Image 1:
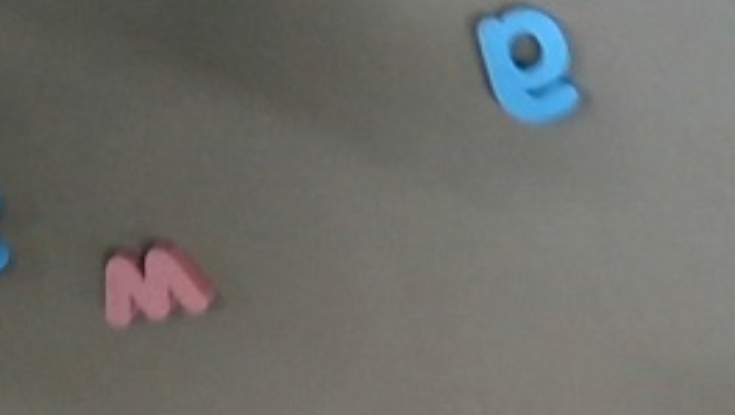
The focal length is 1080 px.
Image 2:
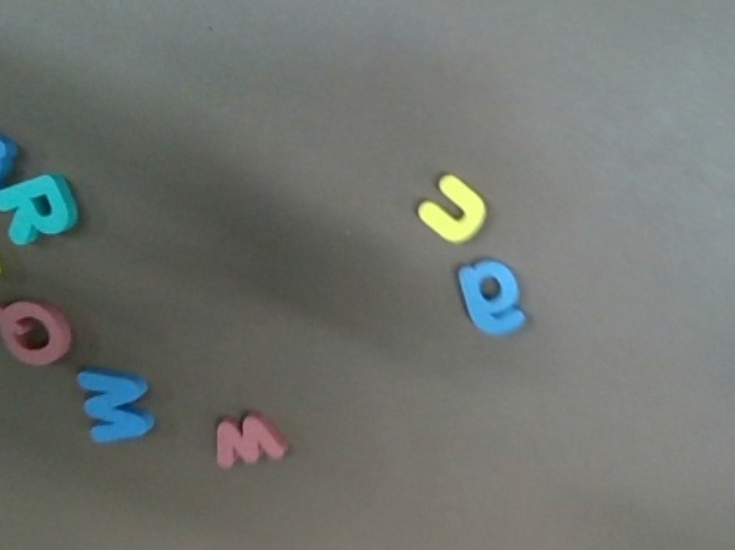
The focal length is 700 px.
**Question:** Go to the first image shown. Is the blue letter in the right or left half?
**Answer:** right

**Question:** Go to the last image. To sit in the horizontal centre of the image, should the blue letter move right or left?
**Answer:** left

